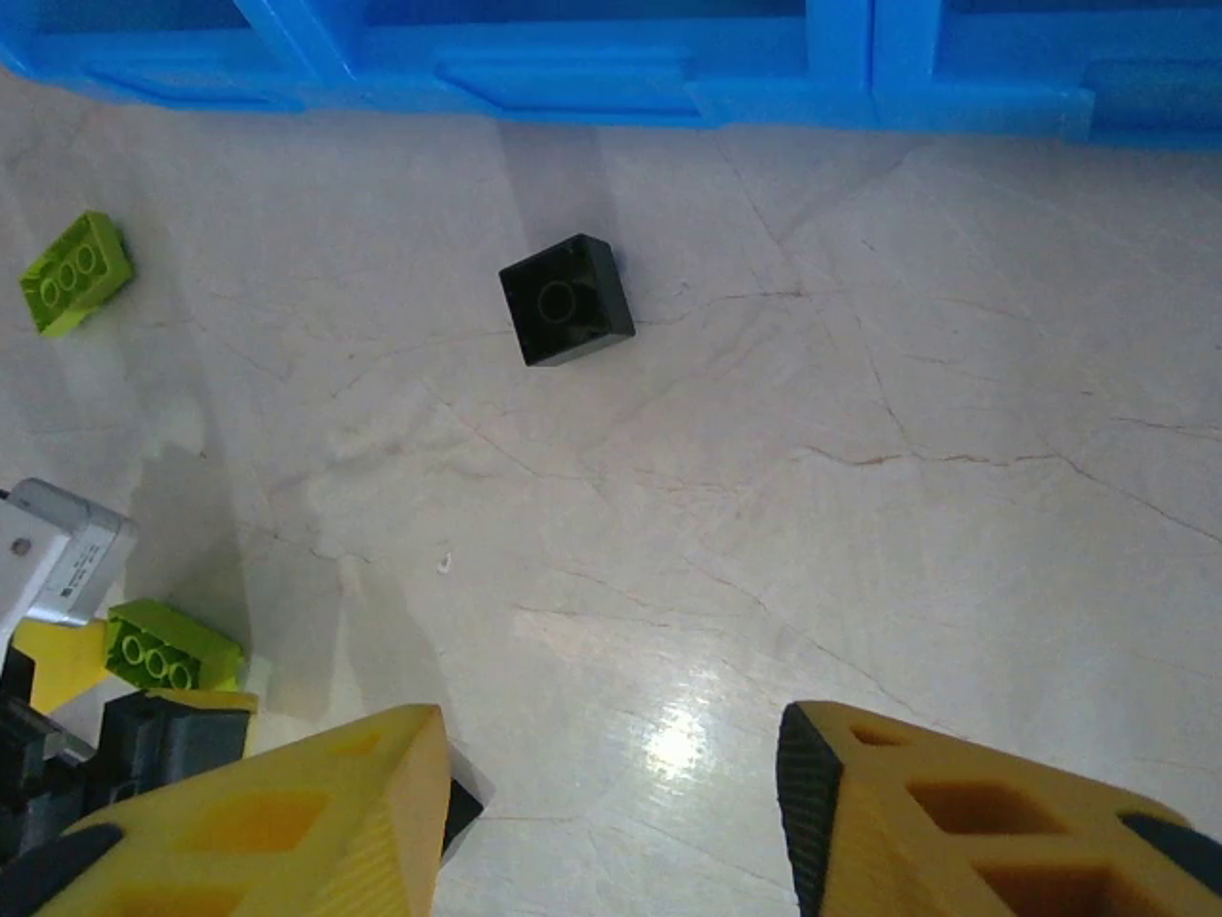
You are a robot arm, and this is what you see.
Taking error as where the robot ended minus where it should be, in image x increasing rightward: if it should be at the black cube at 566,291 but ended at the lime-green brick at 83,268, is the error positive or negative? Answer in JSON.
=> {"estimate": "negative"}
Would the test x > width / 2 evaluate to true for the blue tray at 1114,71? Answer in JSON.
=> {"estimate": "yes"}
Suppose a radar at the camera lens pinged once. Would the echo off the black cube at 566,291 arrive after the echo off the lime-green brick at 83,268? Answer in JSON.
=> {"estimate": "no"}
